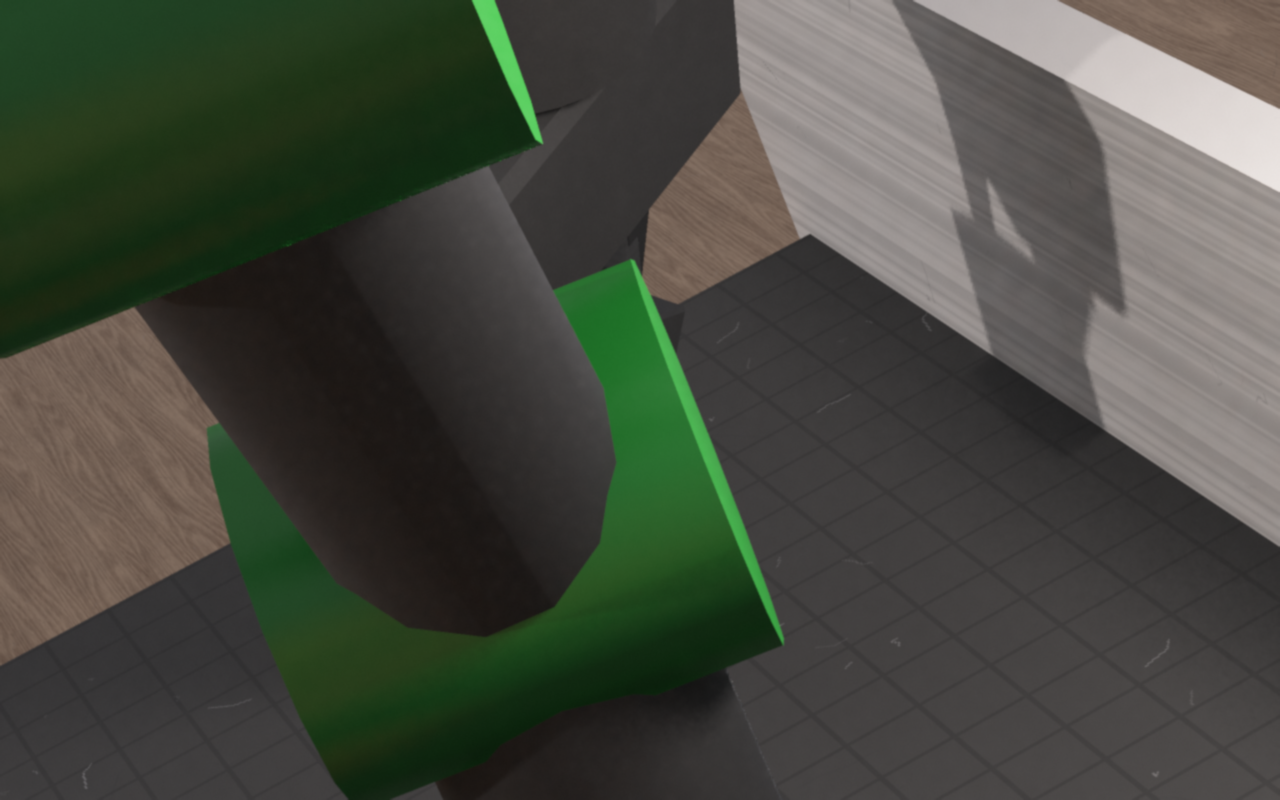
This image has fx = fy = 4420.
**Roughly how far is point (894, 286) from point (509, 726) in the actual scene? Report lengths in m.**
0.52 metres

**Verify: point (728, 65) has smaller depth from the camera than point (751, 240). Reply YES or NO.**
YES

**What distance is there between point (651, 257) and point (900, 515)? Report lengths in m.**
2.40 metres

**Which is further off, point (651, 257) or point (509, 726)?**
Point (651, 257)

